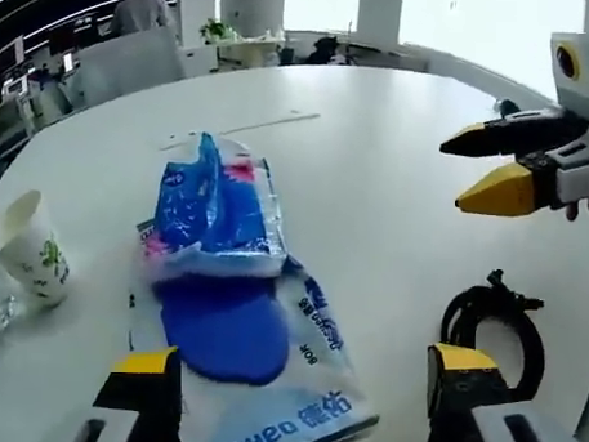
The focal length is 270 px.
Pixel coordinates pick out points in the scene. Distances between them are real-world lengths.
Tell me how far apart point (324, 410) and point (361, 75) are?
1.04 meters

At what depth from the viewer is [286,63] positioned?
7.564 ft

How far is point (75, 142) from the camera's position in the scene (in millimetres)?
440

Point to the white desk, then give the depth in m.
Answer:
[371,178], 0.319 m

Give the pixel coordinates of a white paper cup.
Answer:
(31,248)

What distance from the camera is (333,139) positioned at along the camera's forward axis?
39.9cm

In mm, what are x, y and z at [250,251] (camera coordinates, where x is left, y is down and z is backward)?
(28, 20, -171)

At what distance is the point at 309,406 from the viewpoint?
0.398 ft

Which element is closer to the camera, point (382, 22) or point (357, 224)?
point (357, 224)

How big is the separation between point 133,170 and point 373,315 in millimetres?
342

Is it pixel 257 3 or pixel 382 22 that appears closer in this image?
pixel 382 22

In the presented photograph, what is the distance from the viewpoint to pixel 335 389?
128mm

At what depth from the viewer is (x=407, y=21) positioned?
201.1cm

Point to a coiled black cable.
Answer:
(489, 312)

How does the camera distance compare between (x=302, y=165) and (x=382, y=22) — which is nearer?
(x=302, y=165)

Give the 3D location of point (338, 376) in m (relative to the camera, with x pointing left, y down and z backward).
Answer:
(-0.025, 0.087, -0.133)

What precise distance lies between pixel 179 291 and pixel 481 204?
7.92 inches

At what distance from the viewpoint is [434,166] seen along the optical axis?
35.9 cm

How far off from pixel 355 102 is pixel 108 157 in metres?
0.52

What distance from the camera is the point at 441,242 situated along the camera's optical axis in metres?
0.24
